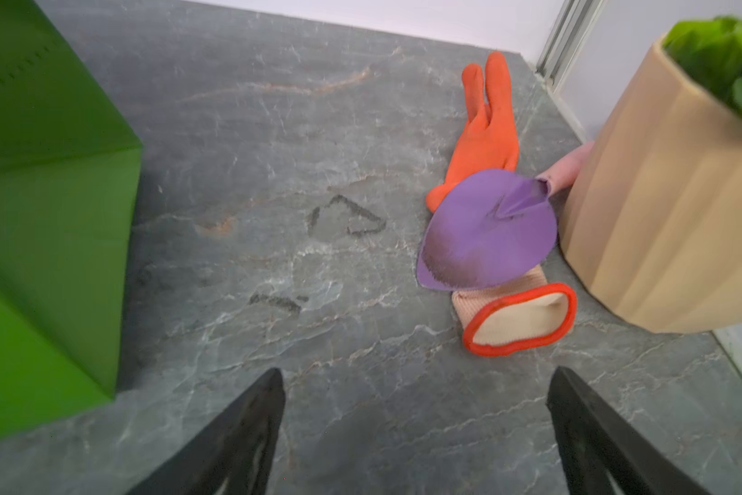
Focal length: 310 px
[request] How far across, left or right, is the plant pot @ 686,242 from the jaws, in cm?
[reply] right by 13.3 cm
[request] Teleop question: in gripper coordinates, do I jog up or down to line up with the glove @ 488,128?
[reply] up
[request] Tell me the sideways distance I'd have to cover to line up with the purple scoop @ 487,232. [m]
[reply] right by 0.044 m
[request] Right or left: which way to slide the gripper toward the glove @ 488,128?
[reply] right
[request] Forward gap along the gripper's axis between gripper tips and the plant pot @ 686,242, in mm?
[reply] 68 mm
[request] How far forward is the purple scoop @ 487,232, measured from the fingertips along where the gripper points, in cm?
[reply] 10.9 cm
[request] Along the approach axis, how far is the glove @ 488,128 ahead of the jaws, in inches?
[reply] 7.1 in
